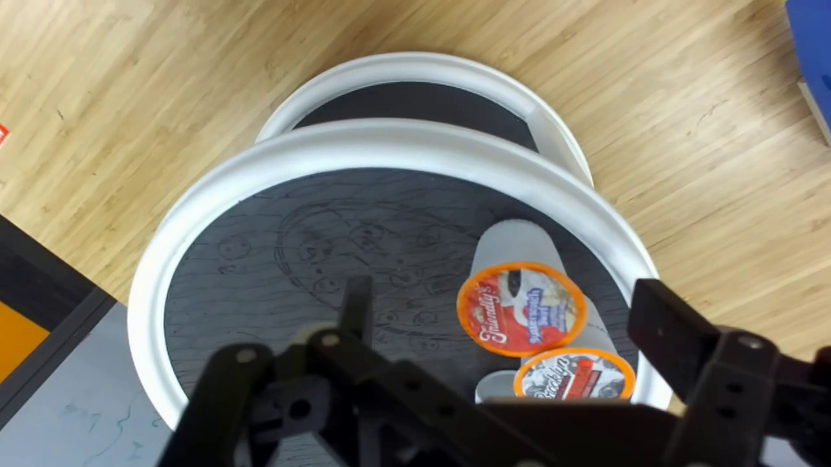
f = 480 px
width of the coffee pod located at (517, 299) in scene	4.5 cm
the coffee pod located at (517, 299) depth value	17.9 cm
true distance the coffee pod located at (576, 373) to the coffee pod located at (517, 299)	4.5 cm
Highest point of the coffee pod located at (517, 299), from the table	22.4 cm
